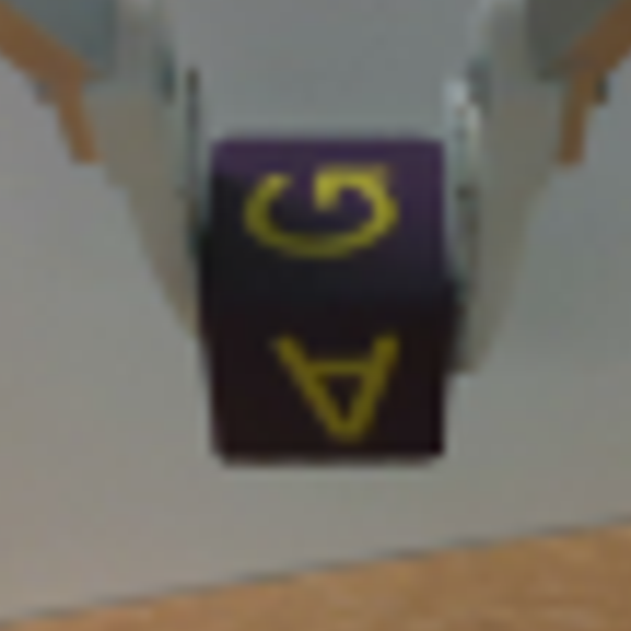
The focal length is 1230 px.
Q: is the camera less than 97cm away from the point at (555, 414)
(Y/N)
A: Y
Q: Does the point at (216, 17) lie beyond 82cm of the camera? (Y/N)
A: N
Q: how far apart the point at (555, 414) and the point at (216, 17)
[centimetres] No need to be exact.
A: approx. 17cm
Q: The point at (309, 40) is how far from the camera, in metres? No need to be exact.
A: approx. 0.34m
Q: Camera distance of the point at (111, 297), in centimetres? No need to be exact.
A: approx. 37cm
